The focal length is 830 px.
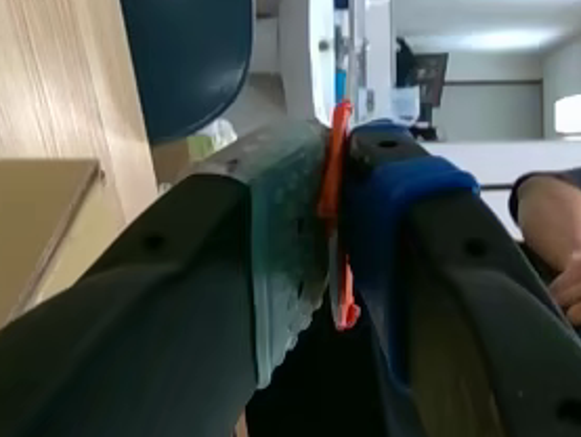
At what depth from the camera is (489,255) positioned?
8.6 cm

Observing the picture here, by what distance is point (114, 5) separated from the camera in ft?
1.730

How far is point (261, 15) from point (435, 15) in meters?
0.700

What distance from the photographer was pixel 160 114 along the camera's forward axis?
2.031ft

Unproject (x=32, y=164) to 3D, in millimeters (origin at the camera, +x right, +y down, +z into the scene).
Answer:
(-62, -14, 212)

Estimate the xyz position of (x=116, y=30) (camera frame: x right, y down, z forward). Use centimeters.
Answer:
(-10.9, -12.0, 53.3)

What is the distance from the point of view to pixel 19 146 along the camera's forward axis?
400 mm

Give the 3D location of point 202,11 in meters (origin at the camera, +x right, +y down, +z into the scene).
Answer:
(-0.063, -0.148, 0.593)

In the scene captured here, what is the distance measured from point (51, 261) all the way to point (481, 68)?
2869mm

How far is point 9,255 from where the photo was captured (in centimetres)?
18.6

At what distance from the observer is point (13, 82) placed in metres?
0.394

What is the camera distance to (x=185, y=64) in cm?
60.3

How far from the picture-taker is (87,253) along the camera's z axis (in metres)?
0.204

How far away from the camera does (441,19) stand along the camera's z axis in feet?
9.393
